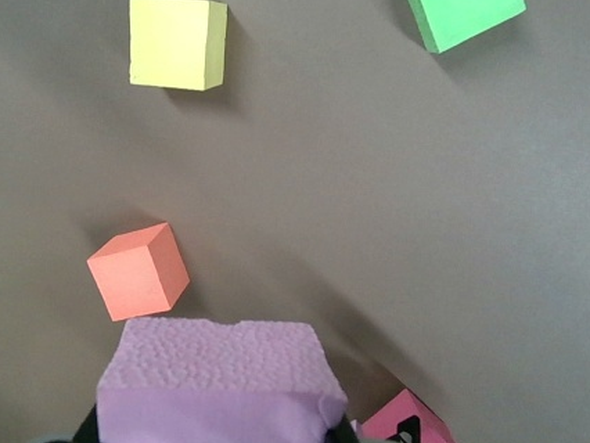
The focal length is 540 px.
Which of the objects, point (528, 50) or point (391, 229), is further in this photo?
point (391, 229)

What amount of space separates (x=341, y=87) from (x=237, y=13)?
0.104 meters

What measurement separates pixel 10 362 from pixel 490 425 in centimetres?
50.6

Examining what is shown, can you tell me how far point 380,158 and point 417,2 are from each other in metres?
0.129

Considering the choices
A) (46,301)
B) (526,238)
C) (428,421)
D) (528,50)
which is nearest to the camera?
(528,50)

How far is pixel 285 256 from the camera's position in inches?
19.50

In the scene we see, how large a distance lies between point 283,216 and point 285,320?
104mm

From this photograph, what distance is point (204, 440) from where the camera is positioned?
12.5 cm

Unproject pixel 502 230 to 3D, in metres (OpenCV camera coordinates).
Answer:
(0.174, 0.008, 0.466)

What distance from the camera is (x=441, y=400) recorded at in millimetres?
523

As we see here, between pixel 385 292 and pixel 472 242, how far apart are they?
87 mm

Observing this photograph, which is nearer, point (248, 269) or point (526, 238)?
point (526, 238)

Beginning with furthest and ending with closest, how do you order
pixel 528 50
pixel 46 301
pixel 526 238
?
1. pixel 46 301
2. pixel 526 238
3. pixel 528 50

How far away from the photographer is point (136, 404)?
0.410 ft

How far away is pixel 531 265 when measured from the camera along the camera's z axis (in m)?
0.473

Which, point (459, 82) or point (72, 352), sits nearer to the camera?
point (459, 82)

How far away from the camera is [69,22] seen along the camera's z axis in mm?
450

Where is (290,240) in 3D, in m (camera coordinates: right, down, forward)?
(-0.005, 0.017, 0.490)

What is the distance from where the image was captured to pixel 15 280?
53.7 cm

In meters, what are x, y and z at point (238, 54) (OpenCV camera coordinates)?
(-0.047, -0.139, 0.445)

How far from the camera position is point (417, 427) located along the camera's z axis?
487 mm

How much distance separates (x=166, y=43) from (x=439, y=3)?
19.2cm

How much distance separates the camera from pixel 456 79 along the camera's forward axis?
0.434 meters
